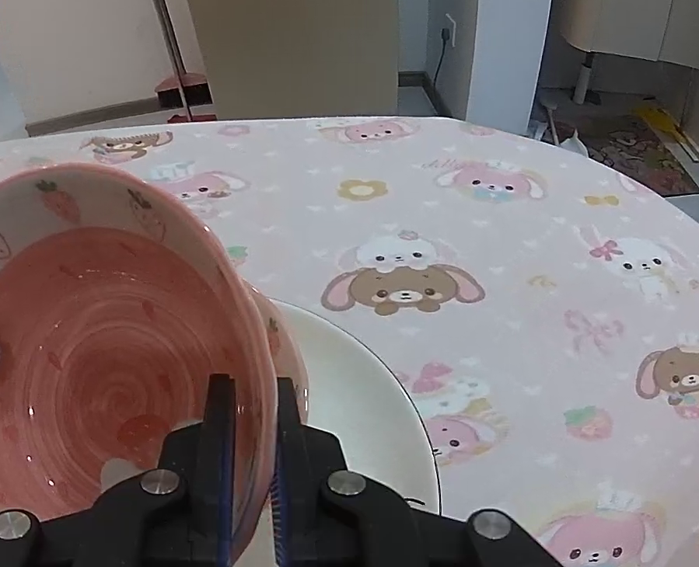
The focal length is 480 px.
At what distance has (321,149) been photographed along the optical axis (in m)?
0.376

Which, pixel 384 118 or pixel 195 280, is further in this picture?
pixel 384 118

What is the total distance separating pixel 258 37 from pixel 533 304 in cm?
104.9

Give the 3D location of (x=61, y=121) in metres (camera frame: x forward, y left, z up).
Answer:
(1.632, 1.162, 0.681)

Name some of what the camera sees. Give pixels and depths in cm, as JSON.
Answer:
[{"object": "plate", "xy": [367, 392], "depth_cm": 20.1}, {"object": "bowl", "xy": [96, 338], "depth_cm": 14.0}]

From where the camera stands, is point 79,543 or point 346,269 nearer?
point 79,543

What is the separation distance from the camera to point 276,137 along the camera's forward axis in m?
0.387

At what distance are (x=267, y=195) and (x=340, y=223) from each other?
61mm

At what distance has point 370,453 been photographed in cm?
19.5

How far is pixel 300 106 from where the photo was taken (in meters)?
1.255

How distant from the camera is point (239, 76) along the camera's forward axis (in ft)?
3.770

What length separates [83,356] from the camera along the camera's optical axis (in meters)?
0.140

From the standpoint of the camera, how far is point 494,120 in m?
1.455

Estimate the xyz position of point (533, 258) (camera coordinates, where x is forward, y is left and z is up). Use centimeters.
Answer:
(30.9, -12.7, 1.6)

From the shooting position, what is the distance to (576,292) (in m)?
0.293

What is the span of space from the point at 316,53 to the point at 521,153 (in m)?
0.910

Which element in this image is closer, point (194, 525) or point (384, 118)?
point (194, 525)

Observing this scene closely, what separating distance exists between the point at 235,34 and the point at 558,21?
1014 mm
